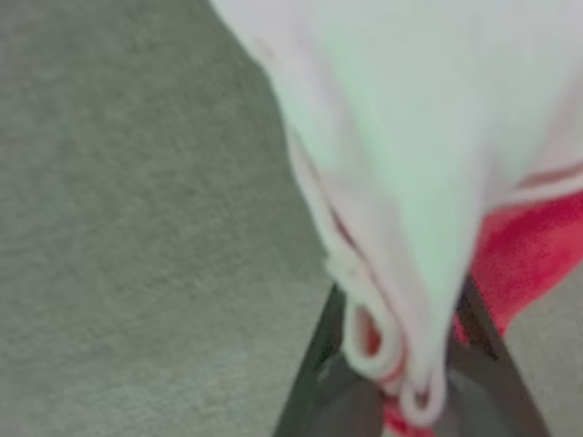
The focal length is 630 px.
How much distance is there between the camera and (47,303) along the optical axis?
14.5cm

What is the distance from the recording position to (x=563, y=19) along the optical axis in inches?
3.77

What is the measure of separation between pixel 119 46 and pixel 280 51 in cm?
3.3

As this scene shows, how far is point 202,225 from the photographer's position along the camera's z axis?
0.135m

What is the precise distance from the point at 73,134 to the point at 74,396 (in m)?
0.067

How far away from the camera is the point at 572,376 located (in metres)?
0.157

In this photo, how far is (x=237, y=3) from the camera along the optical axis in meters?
0.100

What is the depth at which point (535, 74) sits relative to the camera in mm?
100

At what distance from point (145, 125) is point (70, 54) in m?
0.018

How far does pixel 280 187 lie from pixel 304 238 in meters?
0.013

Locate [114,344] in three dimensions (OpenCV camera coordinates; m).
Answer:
(-0.039, 0.028, 0.150)

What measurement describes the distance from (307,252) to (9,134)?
0.061 metres

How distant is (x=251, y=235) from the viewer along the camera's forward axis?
0.135 meters

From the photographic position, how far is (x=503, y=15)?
0.096 metres

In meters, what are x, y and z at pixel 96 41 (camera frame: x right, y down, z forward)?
(-0.035, -0.032, 0.118)

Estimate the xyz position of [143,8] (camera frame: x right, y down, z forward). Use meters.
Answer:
(-0.026, -0.038, 0.115)

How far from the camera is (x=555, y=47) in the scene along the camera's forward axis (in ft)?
0.320

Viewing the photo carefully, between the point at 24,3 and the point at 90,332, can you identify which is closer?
the point at 24,3

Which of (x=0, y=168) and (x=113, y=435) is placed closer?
(x=0, y=168)
